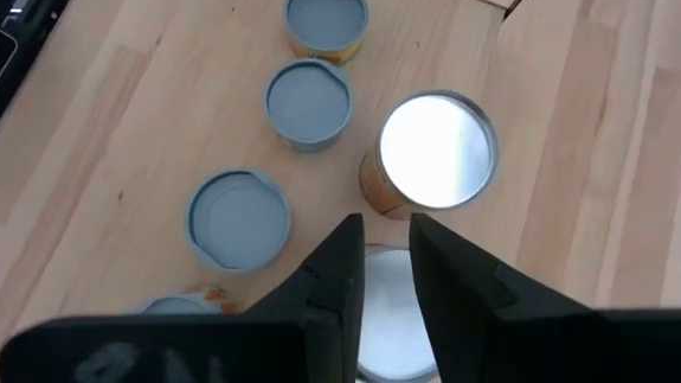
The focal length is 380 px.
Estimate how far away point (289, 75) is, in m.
0.283
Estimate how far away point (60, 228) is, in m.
0.317
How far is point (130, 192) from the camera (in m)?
0.327
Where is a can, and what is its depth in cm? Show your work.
Pixel: (430, 159)
Endpoints: (413, 97), (439, 208)
Size in the image = sqrt((439 - 413)^2 + (208 - 97)^2) = 114 px
Physical size: about 6.4 cm
Distance = focal length * physical size / size in the image = 380 * 6.4 / 114 = 21.3 cm
